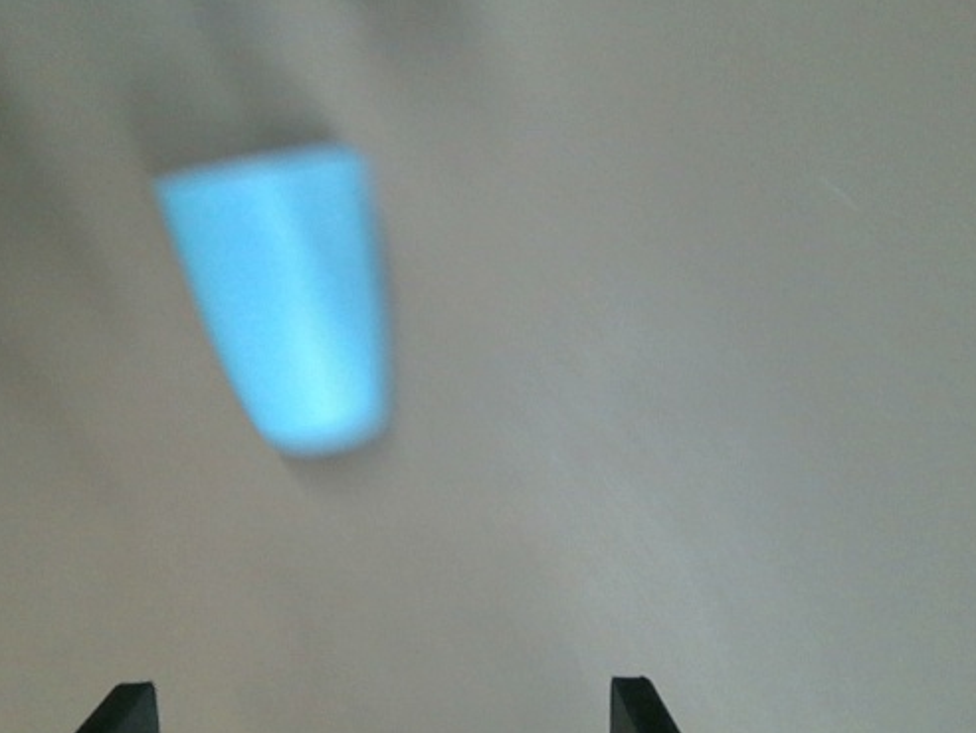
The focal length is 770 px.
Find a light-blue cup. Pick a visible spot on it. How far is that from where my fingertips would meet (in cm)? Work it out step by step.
Where the fingertips would meet: pixel (386, 690), depth ≈ 16.4 cm
Light-blue cup: pixel (276, 230), depth ≈ 27.0 cm
Ahead = object depth - fingertip depth = 27.0 - 16.4 = 10.6 cm
Right of the fingertips ≈ -4.6 cm
Down from the fingertips ≈ -12.3 cm
Total distance = √(ahead² + right² + down²) = √(10.6² + (-4.6)² + (-12.3)²) = 16.9 cm
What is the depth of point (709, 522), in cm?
36.6
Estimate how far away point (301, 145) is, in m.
0.316
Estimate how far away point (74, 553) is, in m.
0.358
